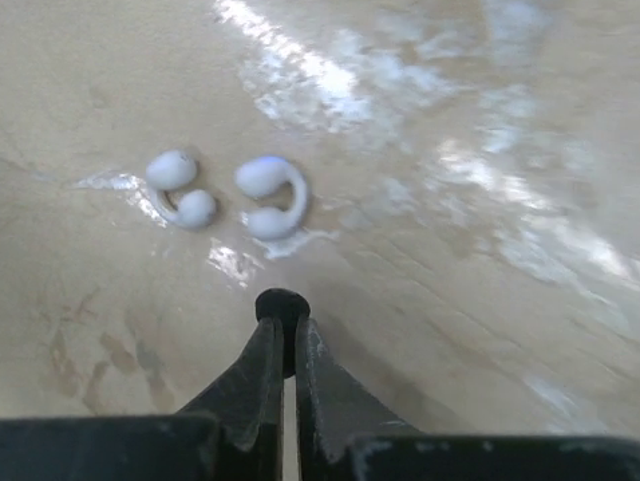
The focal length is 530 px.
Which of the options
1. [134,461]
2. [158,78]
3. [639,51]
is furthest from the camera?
[158,78]

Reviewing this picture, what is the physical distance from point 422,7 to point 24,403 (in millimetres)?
210

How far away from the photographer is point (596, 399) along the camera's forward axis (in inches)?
6.44

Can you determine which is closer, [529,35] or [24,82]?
[529,35]

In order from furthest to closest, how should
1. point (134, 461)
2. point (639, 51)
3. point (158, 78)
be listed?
point (158, 78), point (639, 51), point (134, 461)

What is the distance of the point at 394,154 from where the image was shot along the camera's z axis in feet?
0.57

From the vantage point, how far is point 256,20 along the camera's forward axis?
0.18m

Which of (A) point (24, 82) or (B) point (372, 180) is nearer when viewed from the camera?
(B) point (372, 180)

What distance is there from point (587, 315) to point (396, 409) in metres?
0.07

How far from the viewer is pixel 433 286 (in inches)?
6.81

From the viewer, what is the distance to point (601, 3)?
0.16 m

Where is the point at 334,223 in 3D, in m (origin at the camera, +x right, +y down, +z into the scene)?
(0.005, -0.006, 0.179)

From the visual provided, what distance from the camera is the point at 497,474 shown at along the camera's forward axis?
32 mm

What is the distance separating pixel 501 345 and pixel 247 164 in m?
0.10

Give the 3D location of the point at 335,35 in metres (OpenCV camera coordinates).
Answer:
(0.005, -0.068, 0.179)

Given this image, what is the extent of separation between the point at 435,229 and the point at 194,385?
10.2 centimetres

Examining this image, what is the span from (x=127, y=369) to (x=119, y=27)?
0.13m

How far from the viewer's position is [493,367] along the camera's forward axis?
0.556 ft

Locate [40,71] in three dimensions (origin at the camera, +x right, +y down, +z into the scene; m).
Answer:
(-0.108, -0.065, 0.201)

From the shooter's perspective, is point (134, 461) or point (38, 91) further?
point (38, 91)

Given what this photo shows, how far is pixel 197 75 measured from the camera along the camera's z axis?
0.19m

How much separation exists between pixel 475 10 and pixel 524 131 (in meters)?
0.04

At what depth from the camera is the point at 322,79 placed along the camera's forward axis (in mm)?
179
